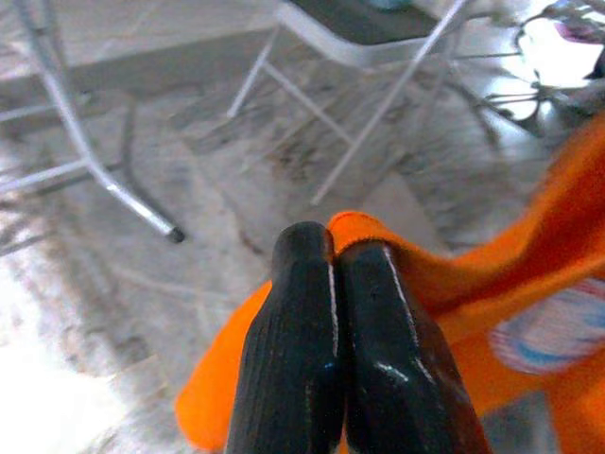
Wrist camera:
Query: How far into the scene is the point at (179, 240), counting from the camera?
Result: 85.8 centimeters
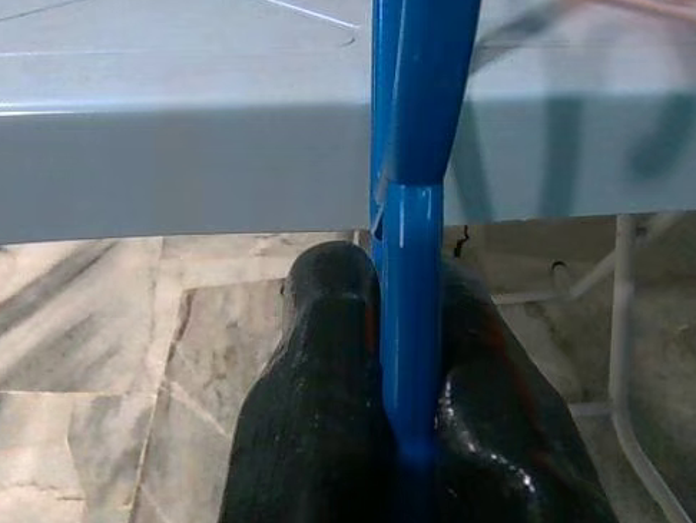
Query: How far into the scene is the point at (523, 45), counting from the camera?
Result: 17.2 centimeters
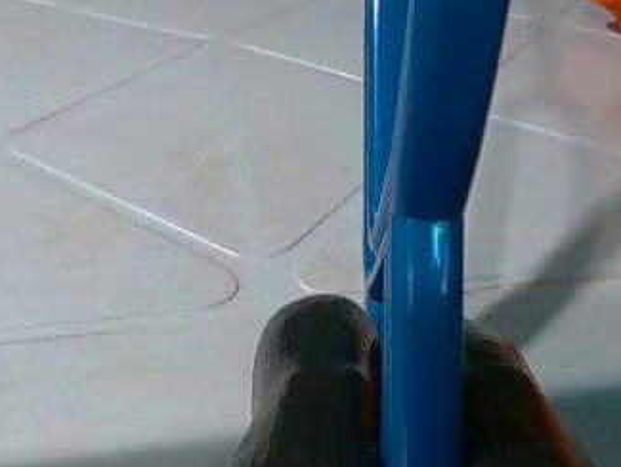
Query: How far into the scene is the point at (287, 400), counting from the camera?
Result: 7.1 centimeters
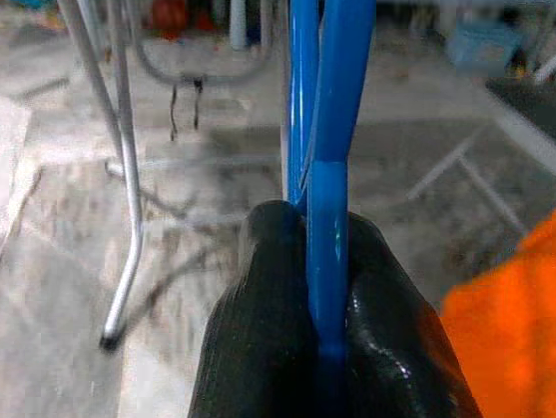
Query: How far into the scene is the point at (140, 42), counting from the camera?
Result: 75.7 centimeters
